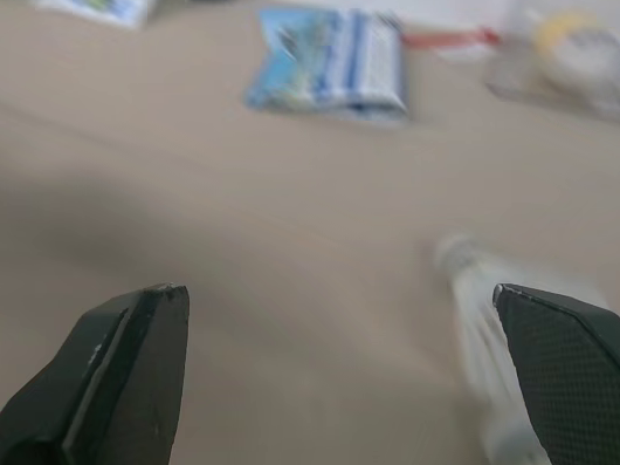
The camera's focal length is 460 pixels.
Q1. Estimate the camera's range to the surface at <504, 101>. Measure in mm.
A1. 411

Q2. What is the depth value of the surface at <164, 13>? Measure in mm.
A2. 548

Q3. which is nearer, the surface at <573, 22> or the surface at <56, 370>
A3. surface at <56, 370>

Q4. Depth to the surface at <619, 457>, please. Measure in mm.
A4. 63

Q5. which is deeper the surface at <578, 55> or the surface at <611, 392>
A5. surface at <578, 55>

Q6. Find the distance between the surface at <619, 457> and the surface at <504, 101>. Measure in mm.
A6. 399

